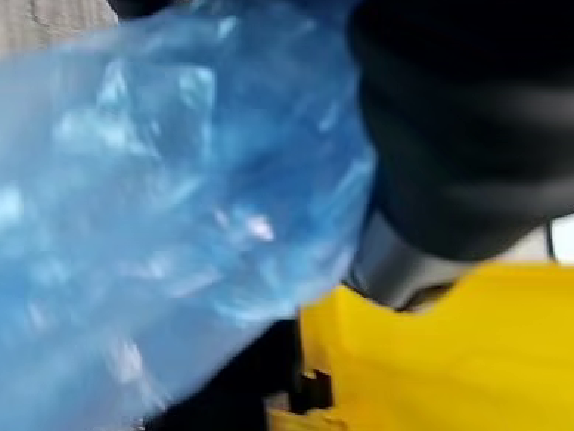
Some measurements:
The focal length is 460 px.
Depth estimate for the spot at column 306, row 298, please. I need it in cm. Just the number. 9.9
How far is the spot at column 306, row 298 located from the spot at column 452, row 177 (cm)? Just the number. 4.6
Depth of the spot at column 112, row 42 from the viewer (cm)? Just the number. 8.7
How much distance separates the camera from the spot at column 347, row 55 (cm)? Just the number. 7.8
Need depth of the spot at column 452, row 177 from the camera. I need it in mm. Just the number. 65
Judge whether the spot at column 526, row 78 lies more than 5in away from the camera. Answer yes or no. no
